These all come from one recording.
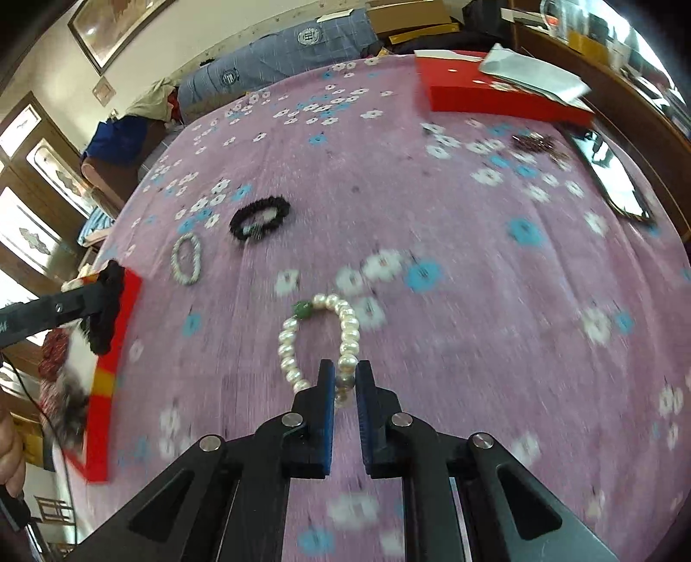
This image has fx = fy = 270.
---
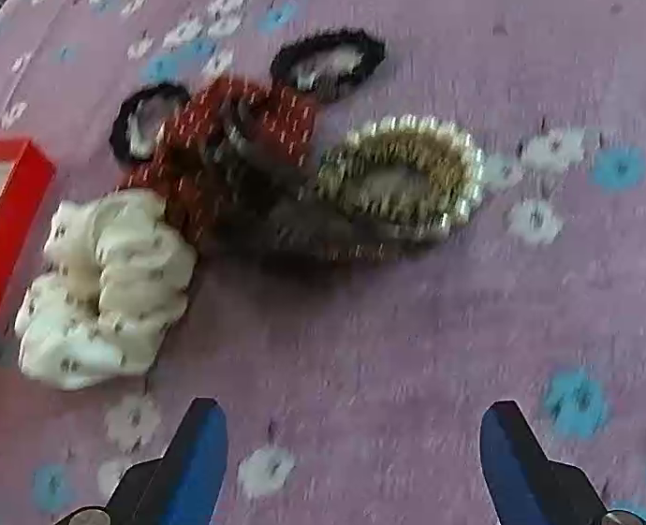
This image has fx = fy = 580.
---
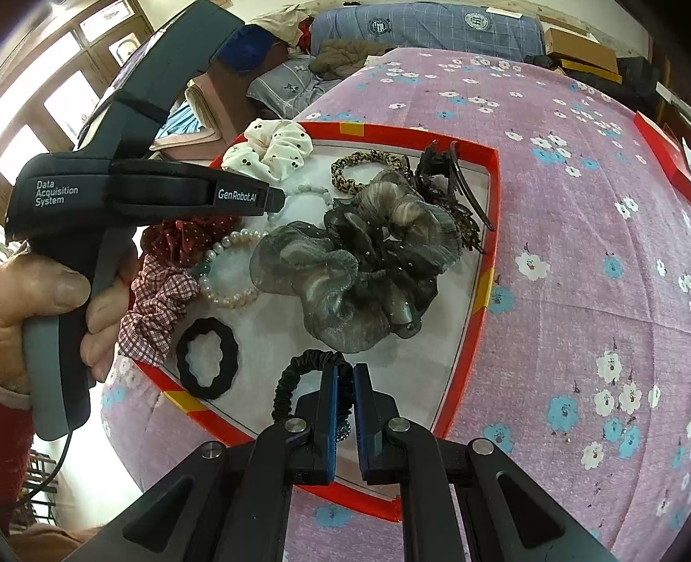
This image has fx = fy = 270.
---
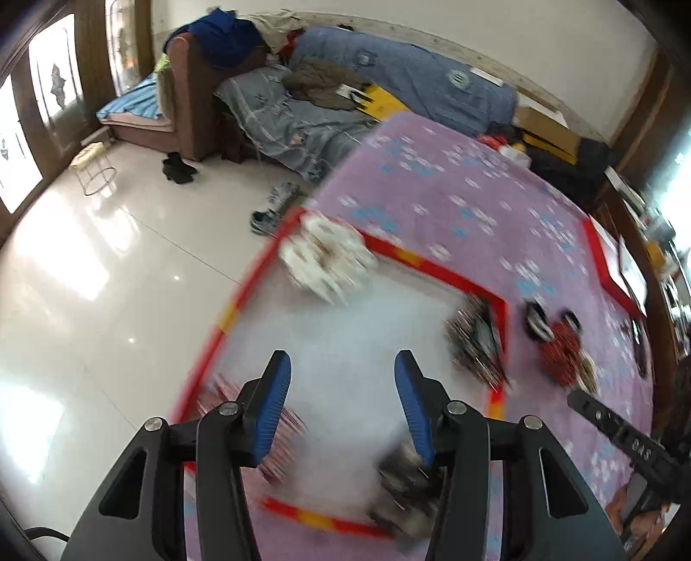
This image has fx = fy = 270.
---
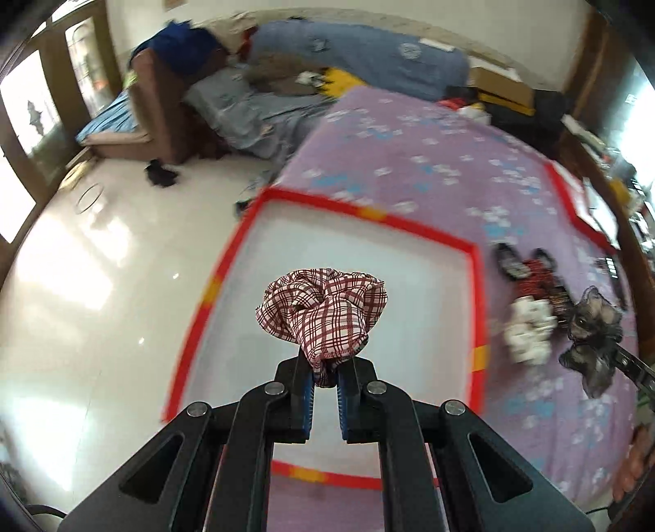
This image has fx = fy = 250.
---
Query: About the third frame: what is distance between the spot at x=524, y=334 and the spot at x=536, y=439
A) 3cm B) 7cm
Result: B)
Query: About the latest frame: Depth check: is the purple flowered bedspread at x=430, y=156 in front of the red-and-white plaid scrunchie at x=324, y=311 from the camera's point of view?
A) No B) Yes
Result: A)
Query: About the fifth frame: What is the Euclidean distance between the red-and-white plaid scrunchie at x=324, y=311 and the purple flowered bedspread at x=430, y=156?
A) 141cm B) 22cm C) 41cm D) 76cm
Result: C)
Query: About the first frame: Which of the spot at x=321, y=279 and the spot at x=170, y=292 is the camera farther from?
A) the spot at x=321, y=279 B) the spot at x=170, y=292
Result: B)
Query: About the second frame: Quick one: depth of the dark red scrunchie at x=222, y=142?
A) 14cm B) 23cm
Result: B)
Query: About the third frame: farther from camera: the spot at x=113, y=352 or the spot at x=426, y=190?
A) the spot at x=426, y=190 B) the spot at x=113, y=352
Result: A)
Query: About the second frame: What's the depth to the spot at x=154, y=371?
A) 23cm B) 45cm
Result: A)
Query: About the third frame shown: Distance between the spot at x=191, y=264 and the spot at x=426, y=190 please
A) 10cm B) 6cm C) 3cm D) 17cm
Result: D)
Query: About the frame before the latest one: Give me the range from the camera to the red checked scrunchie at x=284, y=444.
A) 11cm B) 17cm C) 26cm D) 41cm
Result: B)
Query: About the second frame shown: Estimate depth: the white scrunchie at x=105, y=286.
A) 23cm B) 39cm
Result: A)
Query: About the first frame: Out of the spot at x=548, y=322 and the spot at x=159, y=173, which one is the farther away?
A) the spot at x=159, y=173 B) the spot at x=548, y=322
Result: A)
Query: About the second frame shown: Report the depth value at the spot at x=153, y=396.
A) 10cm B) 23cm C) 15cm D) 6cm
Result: B)
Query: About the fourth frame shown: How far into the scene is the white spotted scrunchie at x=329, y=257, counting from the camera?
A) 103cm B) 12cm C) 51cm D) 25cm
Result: D)
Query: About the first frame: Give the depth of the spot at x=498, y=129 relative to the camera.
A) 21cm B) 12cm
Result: A)
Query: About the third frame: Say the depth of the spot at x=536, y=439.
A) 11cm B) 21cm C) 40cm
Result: A)
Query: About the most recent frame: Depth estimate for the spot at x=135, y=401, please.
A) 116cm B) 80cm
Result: B)
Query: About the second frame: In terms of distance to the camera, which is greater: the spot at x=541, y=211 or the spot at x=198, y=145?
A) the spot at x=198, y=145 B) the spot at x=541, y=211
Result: A)
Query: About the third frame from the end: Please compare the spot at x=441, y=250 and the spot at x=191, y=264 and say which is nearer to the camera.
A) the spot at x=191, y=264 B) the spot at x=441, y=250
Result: B)
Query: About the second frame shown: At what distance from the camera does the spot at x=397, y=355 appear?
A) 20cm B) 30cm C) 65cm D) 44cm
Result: A)
